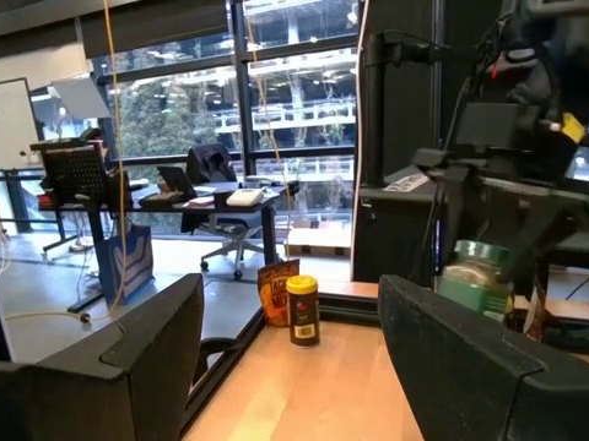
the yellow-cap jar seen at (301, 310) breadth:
4.8 centimeters
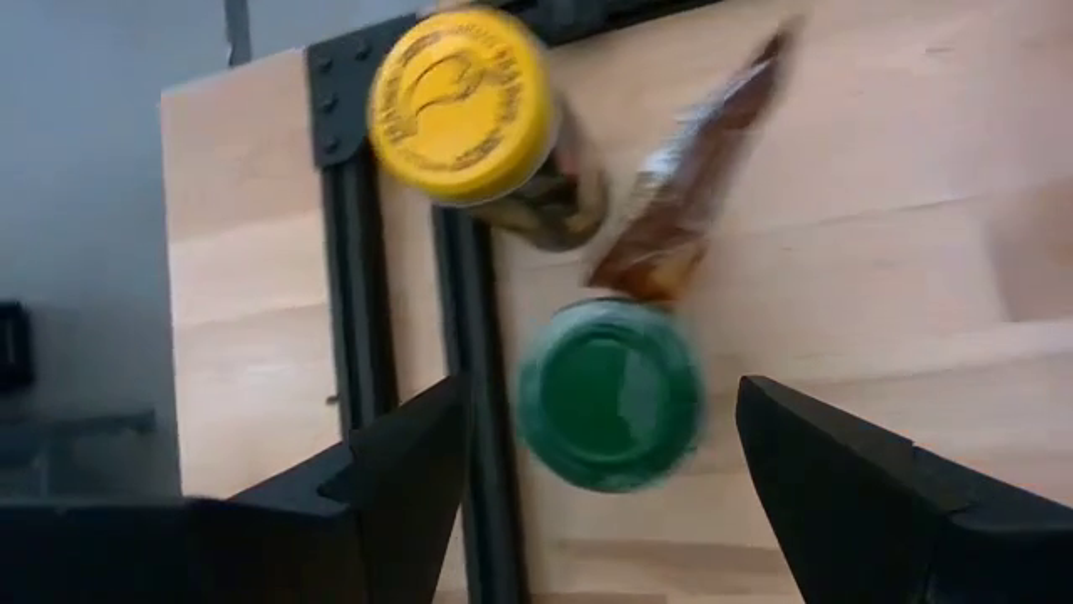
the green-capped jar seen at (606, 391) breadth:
4.4 centimeters
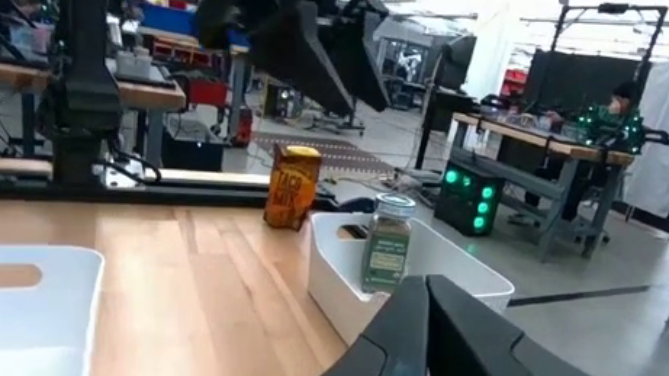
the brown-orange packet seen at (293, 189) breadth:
6.4 centimeters
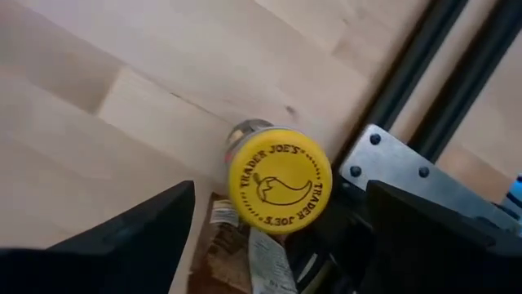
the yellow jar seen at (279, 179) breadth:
5.0 centimeters
